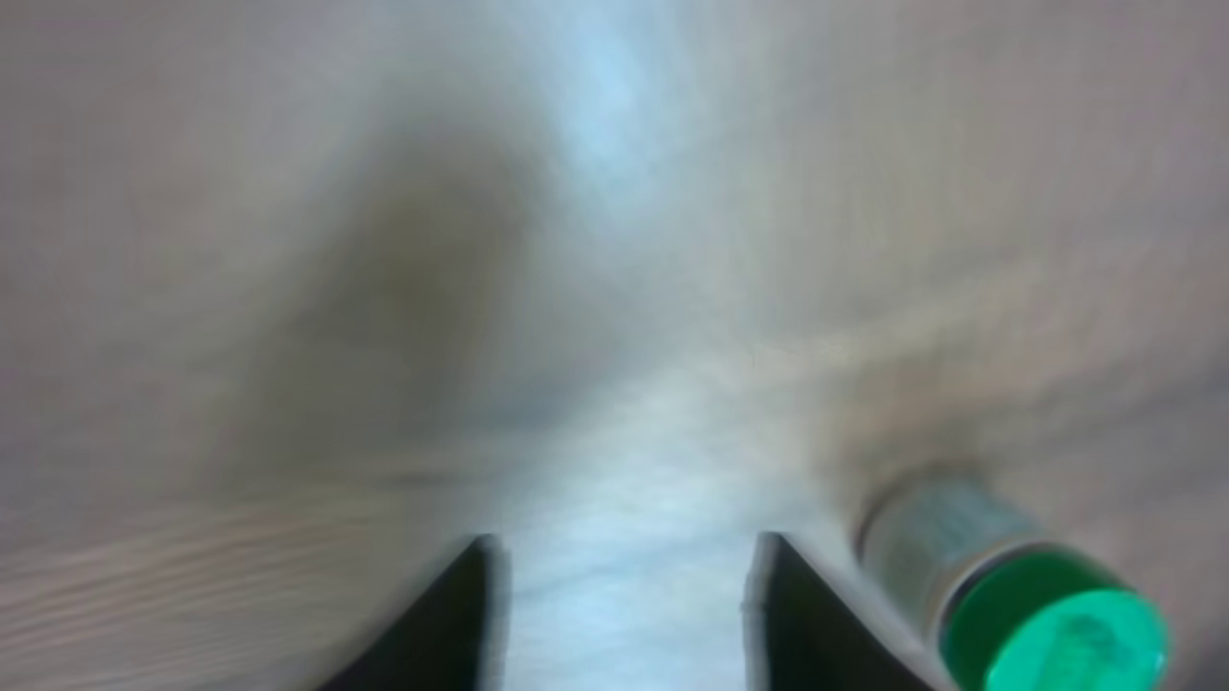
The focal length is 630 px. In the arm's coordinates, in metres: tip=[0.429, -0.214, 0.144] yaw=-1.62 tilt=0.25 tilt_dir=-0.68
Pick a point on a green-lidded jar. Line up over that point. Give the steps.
Green-lidded jar: at (1030, 620)
Going straight down, the gripper lands at: (554, 335)
Error right in the image ≈ 0.153 m
Error up in the image ≈ -0.082 m
Image right, in the arm's axes = (cos(yaw), sin(yaw)) = (cos(-1.62), sin(-1.62)) = (-0.049, -0.999)
Image up, in the arm's axes = (-sin(yaw), cos(yaw)) = (0.999, -0.049)
Move = error right · image right + error up · image up = 0.153 · (-0.049, -0.999) + (-0.082) · (0.999, -0.049) = (-0.089, -0.149) m
Target = tip + move = (0.429, -0.214) + (-0.089, -0.149) = (0.340, -0.363) m
Distance to move = √((-0.089)² + (-0.149)²) = 0.174 m
Lined up to begin with (within 0.02 m)? 0.174 ≥ 0.02, so no
